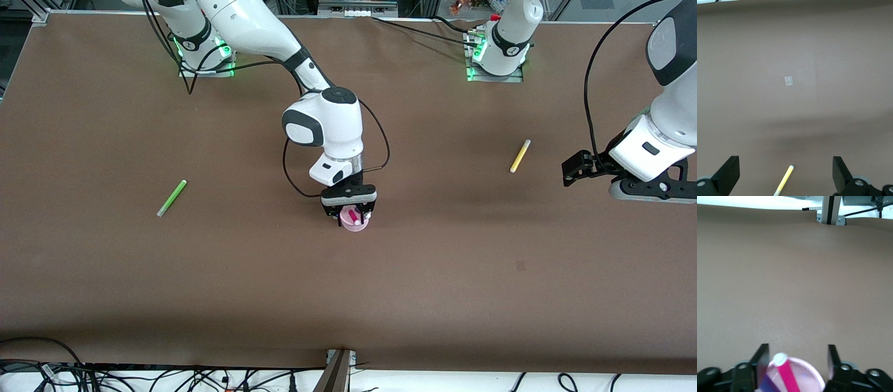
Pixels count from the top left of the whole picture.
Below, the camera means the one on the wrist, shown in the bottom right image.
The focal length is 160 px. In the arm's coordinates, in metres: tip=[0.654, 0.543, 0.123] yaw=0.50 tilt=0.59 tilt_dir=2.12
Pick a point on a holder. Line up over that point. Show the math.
Holder: pixel (811, 373)
Going straight down, the gripper lands at: (805, 361)
Error right in the image ≈ 0.011 m
Error up in the image ≈ -0.020 m
Image right, in the arm's axes = (cos(yaw), sin(yaw)) = (cos(0.50), sin(0.50)) = (0.878, 0.479)
Image up, in the arm's axes = (-sin(yaw), cos(yaw)) = (-0.479, 0.878)
Move = error right × image right + error up × image up = 0.011 × (0.878, 0.479) + (-0.020) × (-0.479, 0.878) = (0.019, -0.012) m
Goal = tip + move = (0.654, 0.543) + (0.019, -0.012) = (0.673, 0.531) m
Distance to move = √(0.019² + (-0.012)²) = 0.022 m
Lined up already (within 0.02 m)? 0.022 ≥ 0.02, so no
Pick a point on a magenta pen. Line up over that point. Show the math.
Magenta pen: pixel (788, 375)
Going straight down, the gripper lands at: (805, 361)
Error right in the image ≈ -0.013 m
Error up in the image ≈ -0.022 m
Image right, in the arm's axes = (cos(yaw), sin(yaw)) = (cos(0.50), sin(0.50)) = (0.878, 0.479)
Image up, in the arm's axes = (-sin(yaw), cos(yaw)) = (-0.479, 0.878)
Move = error right × image right + error up × image up = -0.013 × (0.878, 0.479) + (-0.022) × (-0.479, 0.878) = (-0.001, -0.026) m
Goal = tip + move = (0.654, 0.543) + (-0.001, -0.026) = (0.653, 0.517) m
Distance to move = √((-0.001)² + (-0.026)²) = 0.026 m
Lined up already (within 0.02 m)? 0.026 ≥ 0.02, so no
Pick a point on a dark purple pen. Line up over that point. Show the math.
Dark purple pen: pixel (769, 384)
Going straight down, the gripper lands at: (805, 361)
Error right in the image ≈ -0.039 m
Error up in the image ≈ -0.031 m
Image right, in the arm's axes = (cos(yaw), sin(yaw)) = (cos(0.50), sin(0.50)) = (0.878, 0.479)
Image up, in the arm's axes = (-sin(yaw), cos(yaw)) = (-0.479, 0.878)
Move = error right × image right + error up × image up = -0.039 × (0.878, 0.479) + (-0.031) × (-0.479, 0.878) = (-0.019, -0.046) m
Goal = tip + move = (0.654, 0.543) + (-0.019, -0.046) = (0.635, 0.497) m
Distance to move = √((-0.019)² + (-0.046)²) = 0.050 m
Lined up already (within 0.02 m)? 0.050 ≥ 0.02, so no
